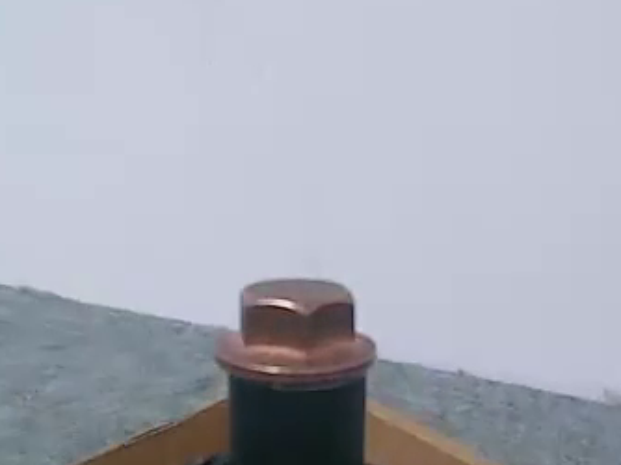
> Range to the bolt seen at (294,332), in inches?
Roughly 4.3 in
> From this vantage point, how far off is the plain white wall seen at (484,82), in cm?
Roughly 35.2 cm
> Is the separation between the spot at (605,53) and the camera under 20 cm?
No
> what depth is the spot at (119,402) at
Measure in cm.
Roughly 35.9 cm
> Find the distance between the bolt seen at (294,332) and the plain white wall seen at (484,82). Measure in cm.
Roughly 26.5 cm
